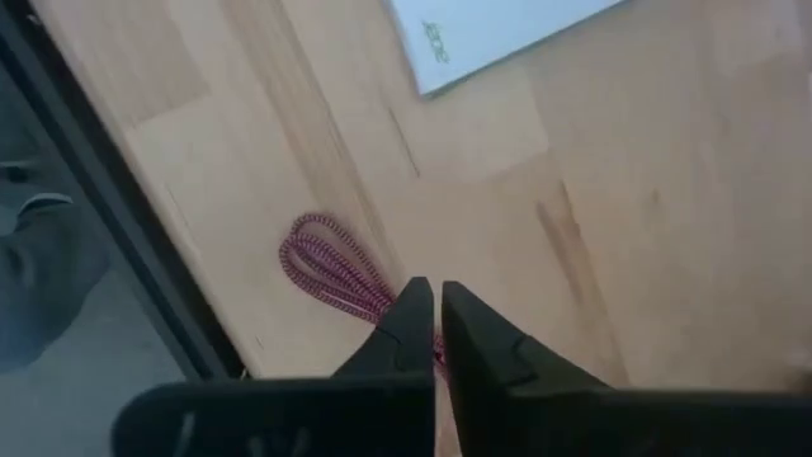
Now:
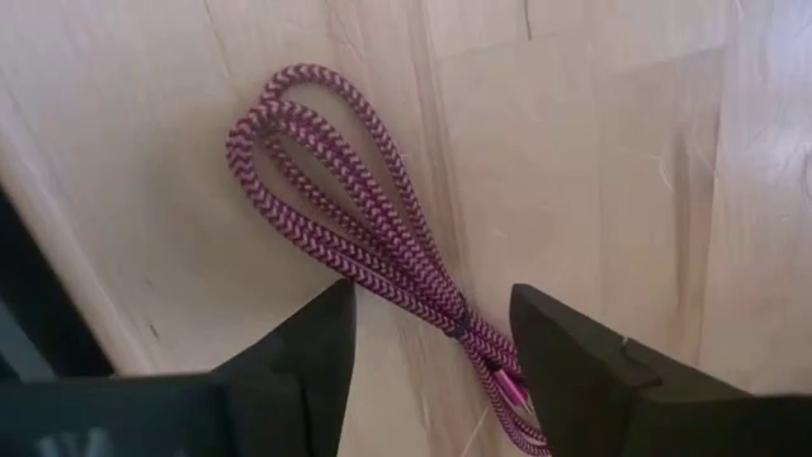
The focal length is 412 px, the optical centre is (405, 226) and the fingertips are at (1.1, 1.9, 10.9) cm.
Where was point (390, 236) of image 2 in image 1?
[361, 290]
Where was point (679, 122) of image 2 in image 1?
[536, 198]
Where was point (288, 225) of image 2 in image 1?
[308, 286]
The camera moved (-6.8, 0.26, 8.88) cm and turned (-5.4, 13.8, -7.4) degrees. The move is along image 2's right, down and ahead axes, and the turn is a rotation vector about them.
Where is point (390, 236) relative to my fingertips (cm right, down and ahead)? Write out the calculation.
In image 1: (361, 290)
Lens distortion: small
With the camera's turn undone = (361, 290) rotated by (5.4, -13.8, 7.4) degrees = (251, 240)
Shift in x = 251 − 390 = -139 px
Pixels from centre = 251 − 405 = -154 px
Depth = (focal length × move right − pixels from centre × move ahead) ÷ shift = (412 × (-6.8) − (-154) × 8.88) ÷ (-139) = (-2801.6 − (-1367.52)) ÷ (-139) = -1434.08 ÷ (-139) = 10.3 cm
Right of the camera = (x − centre x) × depth ÷ focal length = (390 − 405) × 10.3 ÷ 412 = -0.4 cm
Down from the camera = (y − centre y) × depth ÷ focal length = (236 − 226) × 10.3 ÷ 412 = 0.2 cm
Offset = (right, down, depth) − fingertips = (-0.4, 0.2, 10.3) − (1.1, 1.9, 10.9) = (-1.5, -1.7, -0.6) cm
Between the fingers? maybe
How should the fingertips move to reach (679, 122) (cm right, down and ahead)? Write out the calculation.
In image 1: (536, 198)
Lens distortion: small
With the camera's turn undone = (536, 198) rotated by (5.4, -13.8, 7.4) degrees = (438, 171)
Shift in x = 438 − 679 = -241 px
Pixels from centre = 438 − 405 = 33 px
Depth = (focal length × move right − pixels from centre × move ahead) ÷ shift = (412 × (-6.8) − 33 × 8.88) ÷ (-241) = (-2801.6 − 293.04) ÷ (-241) = -3094.64 ÷ (-241) = 12.8 cm
Right of the camera = (x − centre x) × depth ÷ focal length = (679 − 405) × 12.8 ÷ 412 = 8.5 cm
Down from the camera = (y − centre y) × depth ÷ focal length = (122 − 226) × 12.8 ÷ 412 = -3.2 cm
Offset = (right, down, depth) − fingertips = (8.5, -3.2, 12.8) − (1.1, 1.9, 10.9) = (7.4, -5.1, 1.9) cm
Between the fingers? no
